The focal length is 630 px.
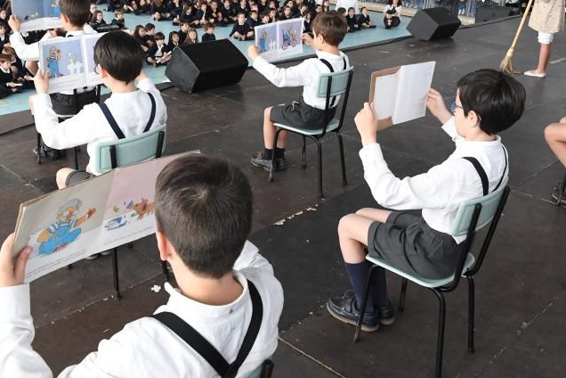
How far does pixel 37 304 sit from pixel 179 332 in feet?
6.24

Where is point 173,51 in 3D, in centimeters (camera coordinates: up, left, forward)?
(141, 112, 634)

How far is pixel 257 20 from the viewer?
1203 centimetres

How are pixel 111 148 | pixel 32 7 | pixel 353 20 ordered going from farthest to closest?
pixel 353 20
pixel 32 7
pixel 111 148

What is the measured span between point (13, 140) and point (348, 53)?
461cm

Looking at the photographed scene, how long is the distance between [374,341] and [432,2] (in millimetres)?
11783

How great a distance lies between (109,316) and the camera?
9.54ft

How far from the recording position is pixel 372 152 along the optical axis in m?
2.39

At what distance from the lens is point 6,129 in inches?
198

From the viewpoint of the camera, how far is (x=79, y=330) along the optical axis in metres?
2.80

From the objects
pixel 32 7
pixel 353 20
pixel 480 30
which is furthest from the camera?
pixel 353 20

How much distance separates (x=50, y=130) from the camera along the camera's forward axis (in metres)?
2.80

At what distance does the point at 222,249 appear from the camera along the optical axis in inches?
52.4

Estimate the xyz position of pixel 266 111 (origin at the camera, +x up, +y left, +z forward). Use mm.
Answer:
(537, 116, 4362)

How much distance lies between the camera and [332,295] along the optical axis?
3162 millimetres

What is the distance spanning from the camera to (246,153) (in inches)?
191

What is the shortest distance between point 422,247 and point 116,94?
1.56 meters

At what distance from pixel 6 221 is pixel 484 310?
8.79 feet

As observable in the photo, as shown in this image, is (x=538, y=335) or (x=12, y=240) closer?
(x=12, y=240)

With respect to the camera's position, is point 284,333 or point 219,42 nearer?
point 284,333

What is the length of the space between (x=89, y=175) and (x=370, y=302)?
149 centimetres

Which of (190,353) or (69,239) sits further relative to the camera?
(69,239)

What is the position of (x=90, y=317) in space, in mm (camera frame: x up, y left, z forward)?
(-590, 886, 2890)
